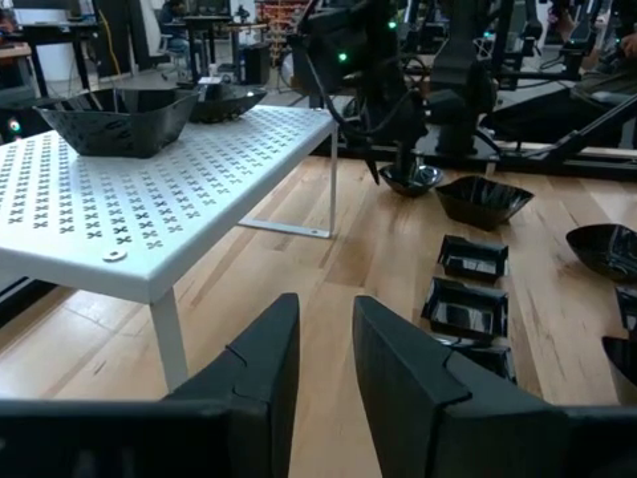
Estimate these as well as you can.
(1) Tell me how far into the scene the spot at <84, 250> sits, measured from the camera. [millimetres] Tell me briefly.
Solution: 175 mm or so.
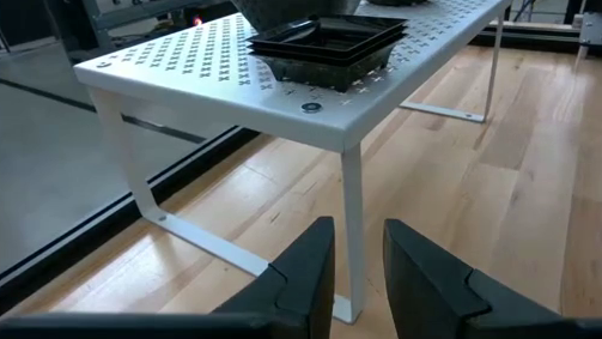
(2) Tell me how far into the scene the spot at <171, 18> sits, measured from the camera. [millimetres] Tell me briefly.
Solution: 3519 mm or so.
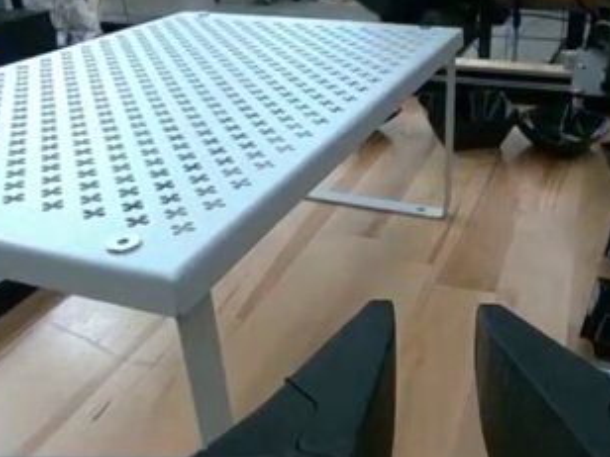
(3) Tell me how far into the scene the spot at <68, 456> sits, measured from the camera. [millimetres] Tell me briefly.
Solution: 303 mm or so.
